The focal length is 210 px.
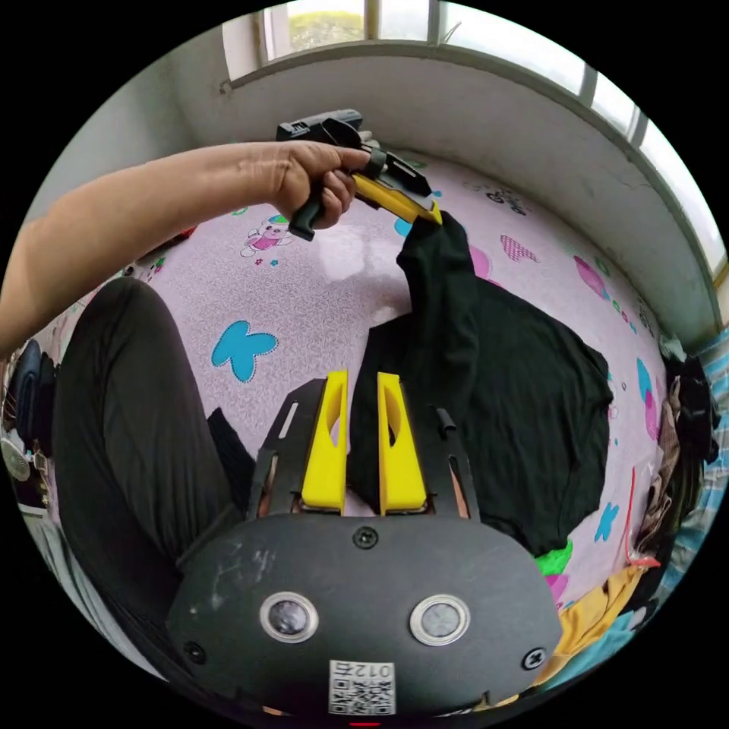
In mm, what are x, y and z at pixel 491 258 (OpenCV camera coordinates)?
(269, -241, 371)

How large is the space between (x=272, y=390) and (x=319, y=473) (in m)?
0.217

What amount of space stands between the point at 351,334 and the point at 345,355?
3.1 centimetres

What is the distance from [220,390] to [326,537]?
28.5cm

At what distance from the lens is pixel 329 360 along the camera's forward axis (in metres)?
0.271

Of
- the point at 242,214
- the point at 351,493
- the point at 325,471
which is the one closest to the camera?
the point at 325,471

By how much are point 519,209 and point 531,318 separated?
50.4cm

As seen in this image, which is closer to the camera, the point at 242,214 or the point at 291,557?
the point at 291,557

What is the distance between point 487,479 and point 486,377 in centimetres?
14.1

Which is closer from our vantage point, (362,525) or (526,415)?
(362,525)

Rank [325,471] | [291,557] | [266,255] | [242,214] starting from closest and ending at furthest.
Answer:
[291,557] → [325,471] → [266,255] → [242,214]

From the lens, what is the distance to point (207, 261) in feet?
1.158

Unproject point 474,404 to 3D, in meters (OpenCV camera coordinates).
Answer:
(0.147, 0.043, 0.262)

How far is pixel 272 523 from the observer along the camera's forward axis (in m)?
0.044

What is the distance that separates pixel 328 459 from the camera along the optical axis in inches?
2.71

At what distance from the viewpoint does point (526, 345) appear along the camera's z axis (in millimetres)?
295

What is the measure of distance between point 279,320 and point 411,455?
28.1 centimetres

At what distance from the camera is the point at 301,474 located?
0.206 ft

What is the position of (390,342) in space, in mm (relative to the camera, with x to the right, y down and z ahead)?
(33, -38, 276)

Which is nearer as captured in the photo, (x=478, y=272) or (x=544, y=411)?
(x=544, y=411)

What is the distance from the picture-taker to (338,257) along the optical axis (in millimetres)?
340

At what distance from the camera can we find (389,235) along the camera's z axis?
0.378 meters

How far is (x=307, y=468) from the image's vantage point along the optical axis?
65 millimetres
